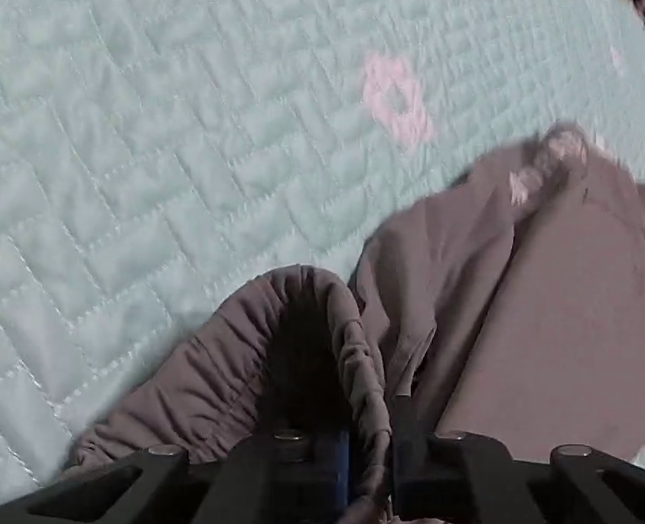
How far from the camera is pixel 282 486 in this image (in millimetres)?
90

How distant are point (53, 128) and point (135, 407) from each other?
0.081m

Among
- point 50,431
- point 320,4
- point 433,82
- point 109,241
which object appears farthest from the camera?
point 433,82

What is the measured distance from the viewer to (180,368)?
0.139m

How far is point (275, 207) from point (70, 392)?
9.5 cm

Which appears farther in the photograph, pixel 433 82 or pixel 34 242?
pixel 433 82

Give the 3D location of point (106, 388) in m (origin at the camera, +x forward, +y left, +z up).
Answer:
(0.140, 0.057, -0.033)

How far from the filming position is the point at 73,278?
5.61 inches

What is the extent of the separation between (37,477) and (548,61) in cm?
47.5

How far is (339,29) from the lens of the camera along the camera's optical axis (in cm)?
24.8

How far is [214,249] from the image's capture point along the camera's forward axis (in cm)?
17.6

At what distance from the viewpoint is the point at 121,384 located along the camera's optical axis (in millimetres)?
142

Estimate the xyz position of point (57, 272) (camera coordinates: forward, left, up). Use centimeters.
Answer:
(14.0, 7.0, -0.3)

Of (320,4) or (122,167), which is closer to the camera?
(122,167)

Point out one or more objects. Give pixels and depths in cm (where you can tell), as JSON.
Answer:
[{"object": "mint quilt", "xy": [58, 92], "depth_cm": 15.0}, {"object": "grey trousers", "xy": [555, 298]}]

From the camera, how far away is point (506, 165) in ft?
0.957

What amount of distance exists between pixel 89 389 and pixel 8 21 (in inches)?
4.30

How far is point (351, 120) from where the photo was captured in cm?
23.8
